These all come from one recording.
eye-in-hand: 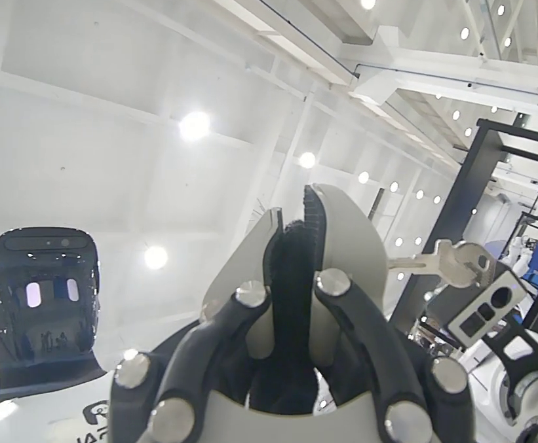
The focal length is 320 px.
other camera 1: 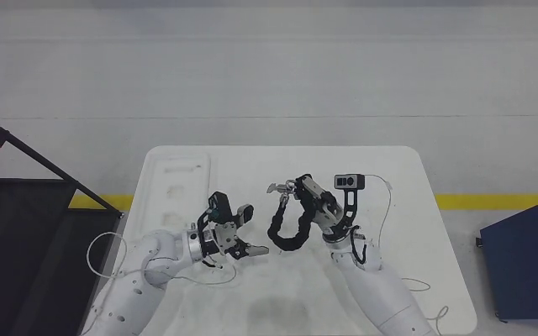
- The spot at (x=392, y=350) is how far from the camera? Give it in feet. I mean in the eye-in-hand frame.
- I'd estimate 0.2 feet.
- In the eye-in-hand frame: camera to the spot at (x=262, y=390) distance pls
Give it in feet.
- About 0.3 feet from the camera.
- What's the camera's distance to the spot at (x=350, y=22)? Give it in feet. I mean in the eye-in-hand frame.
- I'd estimate 11.2 feet.
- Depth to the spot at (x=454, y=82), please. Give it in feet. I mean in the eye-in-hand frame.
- About 11.5 feet from the camera.
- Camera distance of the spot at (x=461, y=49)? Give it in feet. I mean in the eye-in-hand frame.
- 15.3 feet from the camera.
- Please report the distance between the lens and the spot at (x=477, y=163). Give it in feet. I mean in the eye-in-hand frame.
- 2.7 feet.
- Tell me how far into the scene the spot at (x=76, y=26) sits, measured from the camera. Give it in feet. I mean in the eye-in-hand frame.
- It's roughly 8.0 feet from the lens.
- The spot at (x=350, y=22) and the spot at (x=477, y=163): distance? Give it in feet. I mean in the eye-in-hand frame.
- Estimated: 11.0 feet.
